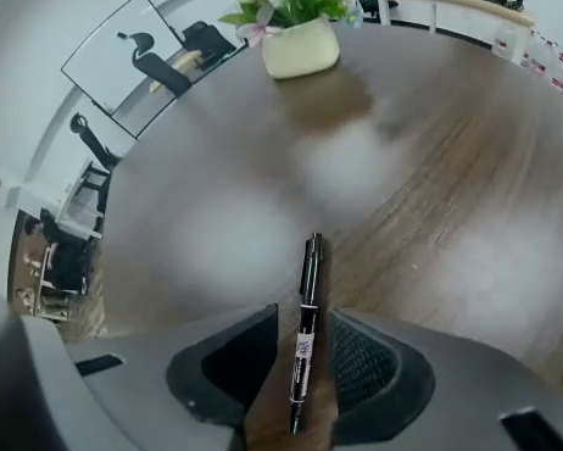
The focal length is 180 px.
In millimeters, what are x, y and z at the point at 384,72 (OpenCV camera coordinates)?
(139, -216, 186)

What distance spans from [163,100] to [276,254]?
307.6cm

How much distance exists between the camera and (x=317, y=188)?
159 mm

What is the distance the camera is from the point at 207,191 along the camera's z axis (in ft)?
0.717

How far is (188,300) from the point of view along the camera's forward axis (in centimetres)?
17.1

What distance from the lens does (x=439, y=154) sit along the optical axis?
0.122 meters

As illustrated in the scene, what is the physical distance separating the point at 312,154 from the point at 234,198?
0.094 m

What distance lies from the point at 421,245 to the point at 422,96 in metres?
0.181

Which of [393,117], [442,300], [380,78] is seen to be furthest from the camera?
[380,78]

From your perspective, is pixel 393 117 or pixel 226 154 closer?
pixel 393 117

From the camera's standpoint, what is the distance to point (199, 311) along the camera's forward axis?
0.532 ft

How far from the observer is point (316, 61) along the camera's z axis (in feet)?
0.711

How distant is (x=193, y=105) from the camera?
15.10 inches

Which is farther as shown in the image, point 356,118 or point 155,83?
point 155,83

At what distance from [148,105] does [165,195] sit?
9.472 feet

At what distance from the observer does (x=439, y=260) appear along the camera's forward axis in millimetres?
99

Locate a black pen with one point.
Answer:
(308, 312)

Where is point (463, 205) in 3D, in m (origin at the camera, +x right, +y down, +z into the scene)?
(0.139, -0.015, 0.101)
